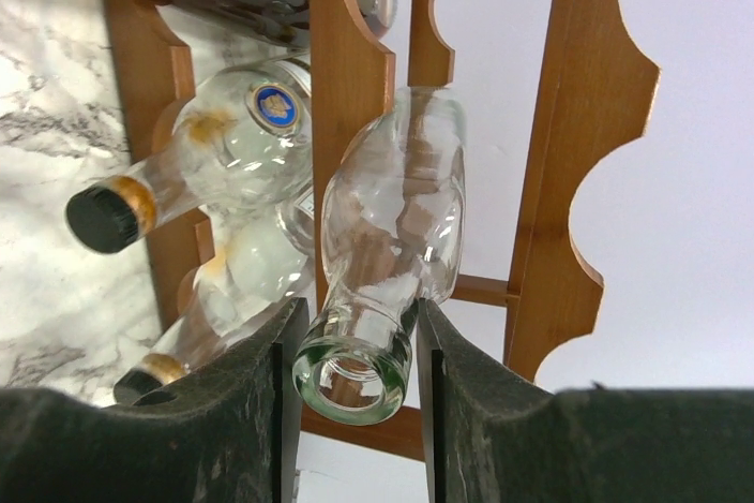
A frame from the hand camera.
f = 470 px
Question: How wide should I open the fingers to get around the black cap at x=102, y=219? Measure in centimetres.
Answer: 2.6

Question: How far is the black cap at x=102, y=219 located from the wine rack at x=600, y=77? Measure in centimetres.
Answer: 20.8

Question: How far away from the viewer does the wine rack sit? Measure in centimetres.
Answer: 18.3

